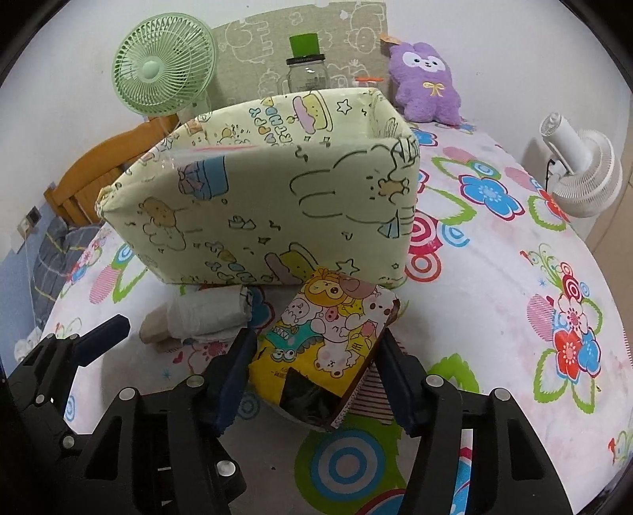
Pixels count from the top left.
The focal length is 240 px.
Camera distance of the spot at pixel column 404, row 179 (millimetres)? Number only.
91
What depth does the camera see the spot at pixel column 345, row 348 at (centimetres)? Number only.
10.1
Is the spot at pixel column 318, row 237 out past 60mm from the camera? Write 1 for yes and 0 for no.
1
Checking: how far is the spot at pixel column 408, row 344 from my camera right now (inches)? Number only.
5.0
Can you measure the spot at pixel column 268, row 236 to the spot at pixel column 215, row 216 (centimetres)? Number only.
3.1
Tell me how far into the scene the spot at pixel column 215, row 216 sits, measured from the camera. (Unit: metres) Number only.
0.117
